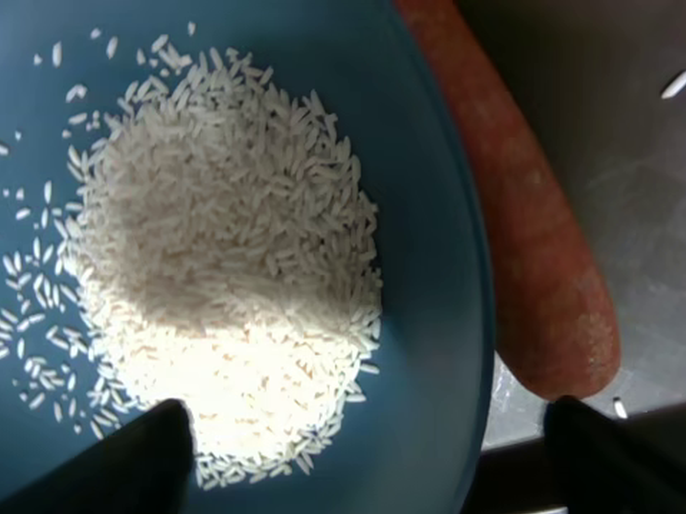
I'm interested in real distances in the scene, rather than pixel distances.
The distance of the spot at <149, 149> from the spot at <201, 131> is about 1.6 cm.
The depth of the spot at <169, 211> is 13.4 cm.
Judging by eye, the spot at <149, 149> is 13.1 cm from the camera.
